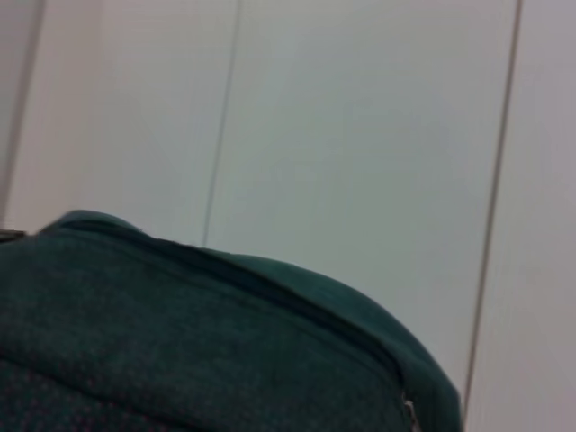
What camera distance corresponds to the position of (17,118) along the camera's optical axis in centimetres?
118.0

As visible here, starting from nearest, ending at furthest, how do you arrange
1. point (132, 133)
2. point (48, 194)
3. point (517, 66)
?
point (517, 66)
point (132, 133)
point (48, 194)

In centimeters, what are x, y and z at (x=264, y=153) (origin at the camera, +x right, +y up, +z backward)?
(-3.5, 7.6, -63.9)

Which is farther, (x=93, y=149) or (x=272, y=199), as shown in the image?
(x=93, y=149)

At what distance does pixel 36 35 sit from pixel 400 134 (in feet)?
3.160

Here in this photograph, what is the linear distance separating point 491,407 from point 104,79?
2.564ft

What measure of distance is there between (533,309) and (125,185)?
61.9 cm

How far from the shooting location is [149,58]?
2.738 feet

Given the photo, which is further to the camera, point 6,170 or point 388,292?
point 6,170

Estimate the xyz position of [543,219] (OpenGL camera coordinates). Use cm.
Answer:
(19.5, -0.1, -43.0)

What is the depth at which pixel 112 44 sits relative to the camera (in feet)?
3.019

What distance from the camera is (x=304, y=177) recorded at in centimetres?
59.2

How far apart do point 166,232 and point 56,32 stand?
58.8 centimetres

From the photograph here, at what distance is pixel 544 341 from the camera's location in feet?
1.377

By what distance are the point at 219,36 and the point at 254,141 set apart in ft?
0.558

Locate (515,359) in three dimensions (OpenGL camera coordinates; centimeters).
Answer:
(17.3, -11.1, -43.1)

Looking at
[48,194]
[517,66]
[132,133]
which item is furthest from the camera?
[48,194]

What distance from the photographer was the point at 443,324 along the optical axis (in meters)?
0.471

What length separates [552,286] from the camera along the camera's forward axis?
0.420 metres

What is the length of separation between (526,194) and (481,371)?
0.484ft

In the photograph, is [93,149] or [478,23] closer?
[478,23]

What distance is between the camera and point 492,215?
1.492 feet

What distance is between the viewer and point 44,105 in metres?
1.091
